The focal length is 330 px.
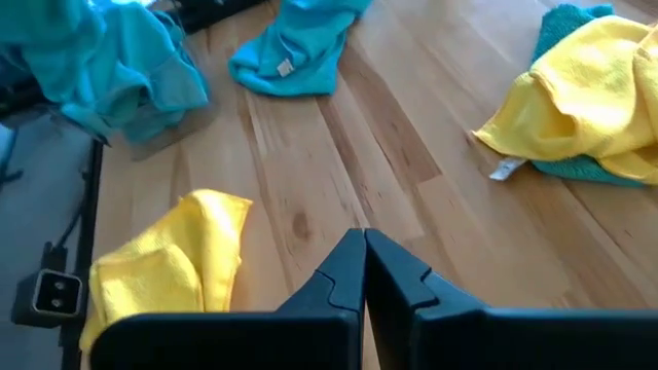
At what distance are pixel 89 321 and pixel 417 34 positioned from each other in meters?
0.506

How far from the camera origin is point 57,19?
37.2 centimetres

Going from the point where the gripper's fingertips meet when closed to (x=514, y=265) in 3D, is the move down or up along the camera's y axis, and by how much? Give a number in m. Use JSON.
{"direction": "down", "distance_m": 0.048}

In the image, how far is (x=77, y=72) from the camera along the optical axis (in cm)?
38.6

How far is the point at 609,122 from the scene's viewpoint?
0.261 meters

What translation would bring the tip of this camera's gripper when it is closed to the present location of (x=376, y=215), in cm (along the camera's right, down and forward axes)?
(3.1, 1.1, 22.0)

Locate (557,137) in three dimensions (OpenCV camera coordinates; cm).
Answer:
(18.8, -4.1, 27.9)

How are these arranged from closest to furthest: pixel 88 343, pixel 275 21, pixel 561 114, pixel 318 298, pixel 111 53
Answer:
1. pixel 318 298
2. pixel 561 114
3. pixel 88 343
4. pixel 111 53
5. pixel 275 21

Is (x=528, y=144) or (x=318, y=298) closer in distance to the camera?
(x=318, y=298)

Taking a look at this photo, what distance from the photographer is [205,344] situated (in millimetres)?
34

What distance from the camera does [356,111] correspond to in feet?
1.323

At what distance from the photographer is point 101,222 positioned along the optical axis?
1.362 feet

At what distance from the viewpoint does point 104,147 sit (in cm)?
48.9

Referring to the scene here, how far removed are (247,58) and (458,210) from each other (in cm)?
35.8

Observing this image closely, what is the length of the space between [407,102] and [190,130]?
0.964ft

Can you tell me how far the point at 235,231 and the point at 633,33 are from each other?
440 mm

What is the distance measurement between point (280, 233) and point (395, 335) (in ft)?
0.933

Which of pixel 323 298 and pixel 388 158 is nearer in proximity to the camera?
pixel 323 298

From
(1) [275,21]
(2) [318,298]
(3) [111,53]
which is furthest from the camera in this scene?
(1) [275,21]

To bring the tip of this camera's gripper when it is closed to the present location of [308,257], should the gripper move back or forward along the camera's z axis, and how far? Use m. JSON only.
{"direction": "forward", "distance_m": 0.215}

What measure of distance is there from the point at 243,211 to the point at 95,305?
0.184 metres

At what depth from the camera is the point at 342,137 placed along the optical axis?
0.389 m

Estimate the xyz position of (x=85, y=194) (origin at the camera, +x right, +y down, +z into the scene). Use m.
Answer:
(-0.336, 0.012, 0.446)

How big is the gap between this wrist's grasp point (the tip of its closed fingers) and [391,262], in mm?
30

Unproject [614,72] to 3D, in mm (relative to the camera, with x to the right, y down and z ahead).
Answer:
(251, -102, 297)

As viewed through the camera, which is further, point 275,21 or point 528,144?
point 275,21

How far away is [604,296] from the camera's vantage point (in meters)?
0.250
